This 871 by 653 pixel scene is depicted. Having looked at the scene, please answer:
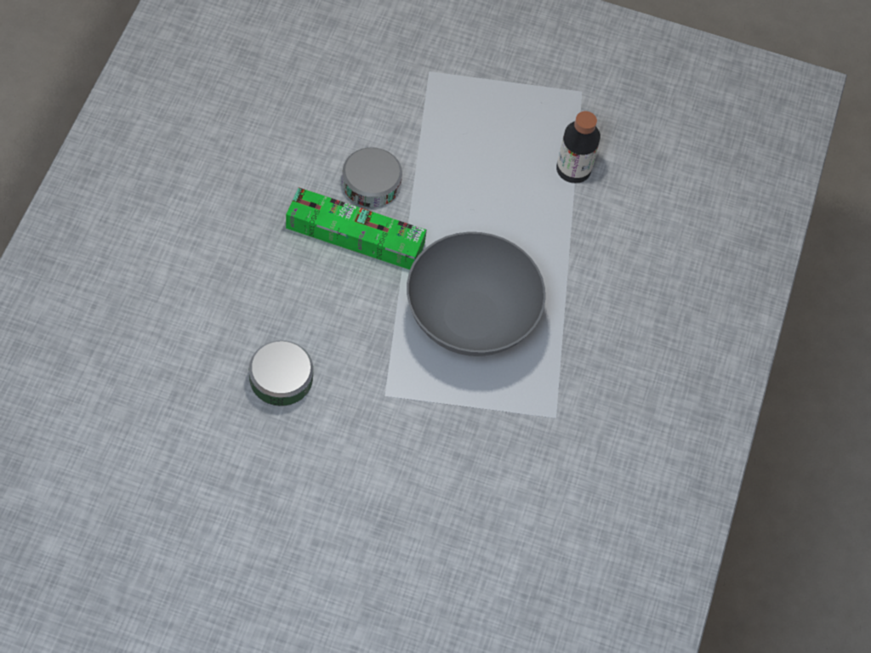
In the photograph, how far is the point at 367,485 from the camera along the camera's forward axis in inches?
87.75

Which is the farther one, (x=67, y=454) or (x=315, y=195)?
(x=315, y=195)

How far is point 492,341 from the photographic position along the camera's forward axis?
233.9 cm

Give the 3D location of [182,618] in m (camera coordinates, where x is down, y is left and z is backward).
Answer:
(0.362, 0.313, -2.123)

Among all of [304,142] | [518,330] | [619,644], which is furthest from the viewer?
[304,142]

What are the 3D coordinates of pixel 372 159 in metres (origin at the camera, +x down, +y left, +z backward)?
(-0.238, 0.089, -2.438)

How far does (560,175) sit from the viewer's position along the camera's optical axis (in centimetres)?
248.8

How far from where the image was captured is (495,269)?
2375 mm

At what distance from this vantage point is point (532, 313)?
2.328 metres

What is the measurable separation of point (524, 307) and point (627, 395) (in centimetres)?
18.5

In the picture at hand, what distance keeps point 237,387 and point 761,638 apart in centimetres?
118.8

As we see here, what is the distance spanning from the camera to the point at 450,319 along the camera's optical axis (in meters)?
2.355

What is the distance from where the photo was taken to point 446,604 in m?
2.158

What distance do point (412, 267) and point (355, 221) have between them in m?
0.122

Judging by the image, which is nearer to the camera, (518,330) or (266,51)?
(518,330)

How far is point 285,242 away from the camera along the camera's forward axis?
7.874ft

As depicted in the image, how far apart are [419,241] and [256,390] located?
31.4 centimetres

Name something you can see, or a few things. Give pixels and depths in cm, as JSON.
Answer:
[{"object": "box", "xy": [355, 228], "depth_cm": 237.5}, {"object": "bowl", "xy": [475, 293], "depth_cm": 237.8}]
